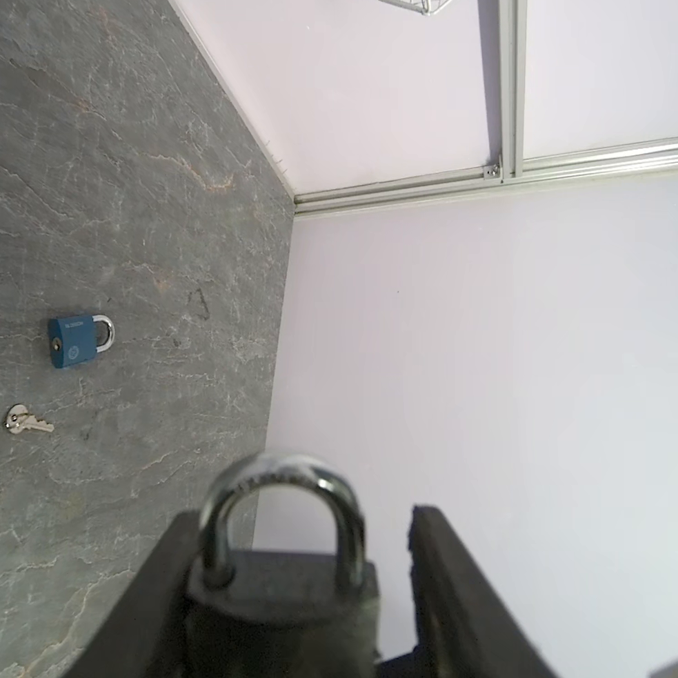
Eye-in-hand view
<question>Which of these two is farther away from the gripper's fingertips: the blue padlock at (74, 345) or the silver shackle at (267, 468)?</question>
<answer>The blue padlock.</answer>
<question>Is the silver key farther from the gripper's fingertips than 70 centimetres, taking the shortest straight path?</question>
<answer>No.</answer>
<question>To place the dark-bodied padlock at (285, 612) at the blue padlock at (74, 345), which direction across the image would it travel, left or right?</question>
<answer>Left.</answer>
